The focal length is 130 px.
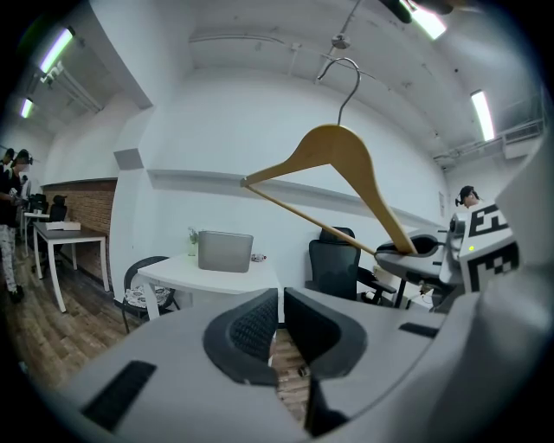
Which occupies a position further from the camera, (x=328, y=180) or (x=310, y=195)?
(x=310, y=195)

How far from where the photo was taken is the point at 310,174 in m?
1.138

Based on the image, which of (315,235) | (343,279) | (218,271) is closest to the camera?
(218,271)

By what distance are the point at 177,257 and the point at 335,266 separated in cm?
133.7

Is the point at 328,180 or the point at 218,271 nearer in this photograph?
the point at 218,271

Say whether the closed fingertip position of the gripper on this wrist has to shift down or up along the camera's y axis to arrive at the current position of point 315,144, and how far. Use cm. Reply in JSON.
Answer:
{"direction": "up", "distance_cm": 14.1}

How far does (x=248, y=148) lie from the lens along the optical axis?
105.5 cm

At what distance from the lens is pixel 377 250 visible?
0.183m

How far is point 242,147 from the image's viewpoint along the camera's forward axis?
1.046m

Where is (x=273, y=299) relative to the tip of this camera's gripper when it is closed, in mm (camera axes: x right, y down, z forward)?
(-12, 7, -18)

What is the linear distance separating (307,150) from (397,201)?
1982mm

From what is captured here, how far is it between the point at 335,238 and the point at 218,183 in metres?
1.219

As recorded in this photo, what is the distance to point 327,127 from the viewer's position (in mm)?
113

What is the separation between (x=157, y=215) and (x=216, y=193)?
2.187 feet

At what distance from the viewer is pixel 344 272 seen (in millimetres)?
1076

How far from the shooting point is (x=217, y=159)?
39.66 inches

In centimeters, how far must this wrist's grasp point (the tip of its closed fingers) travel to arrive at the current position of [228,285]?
60.4

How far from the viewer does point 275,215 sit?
1.231 meters

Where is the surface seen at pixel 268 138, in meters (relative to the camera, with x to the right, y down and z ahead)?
(-0.084, -0.761, 1.088)

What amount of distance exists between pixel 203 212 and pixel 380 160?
214.4 centimetres

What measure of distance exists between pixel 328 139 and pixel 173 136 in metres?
1.533

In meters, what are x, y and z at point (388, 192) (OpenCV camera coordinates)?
(1.383, -0.358, 1.333)

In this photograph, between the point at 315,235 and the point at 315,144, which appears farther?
the point at 315,235

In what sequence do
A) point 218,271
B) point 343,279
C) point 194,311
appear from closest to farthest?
point 194,311
point 218,271
point 343,279

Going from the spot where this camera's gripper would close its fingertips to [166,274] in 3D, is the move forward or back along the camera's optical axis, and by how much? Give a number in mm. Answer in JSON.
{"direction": "forward", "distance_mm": 423}

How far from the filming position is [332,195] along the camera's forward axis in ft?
4.333

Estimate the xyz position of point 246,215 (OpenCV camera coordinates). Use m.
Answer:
(-0.292, -0.056, 1.186)
